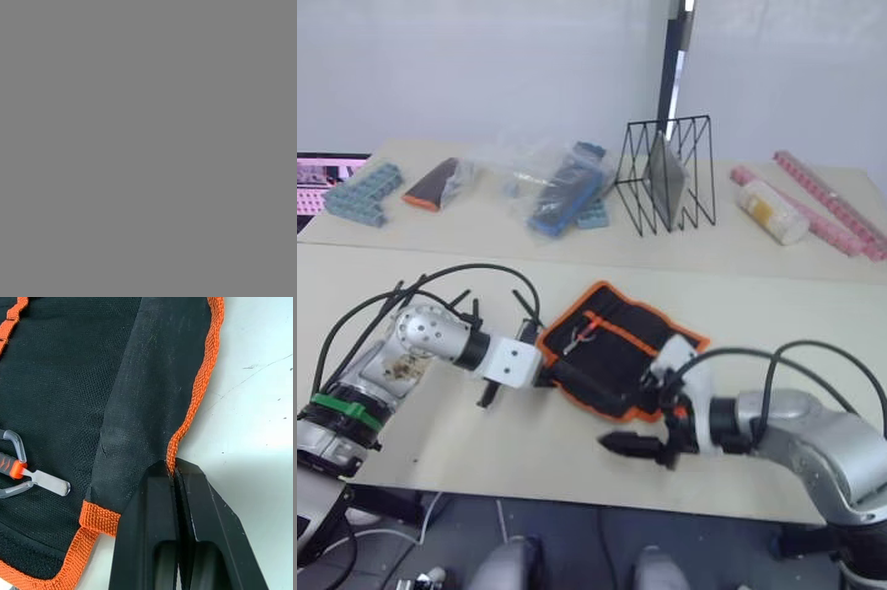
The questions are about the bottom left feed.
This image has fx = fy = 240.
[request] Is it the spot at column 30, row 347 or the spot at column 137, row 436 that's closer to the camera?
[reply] The spot at column 137, row 436
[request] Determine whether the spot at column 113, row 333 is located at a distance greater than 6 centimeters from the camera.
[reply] Yep
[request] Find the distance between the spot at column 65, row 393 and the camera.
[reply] Roughly 12.3 centimeters
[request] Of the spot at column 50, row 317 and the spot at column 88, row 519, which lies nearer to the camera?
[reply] The spot at column 88, row 519
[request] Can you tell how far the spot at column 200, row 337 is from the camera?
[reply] Roughly 10.3 centimeters
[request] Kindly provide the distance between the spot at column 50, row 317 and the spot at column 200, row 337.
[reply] Roughly 9.8 centimeters
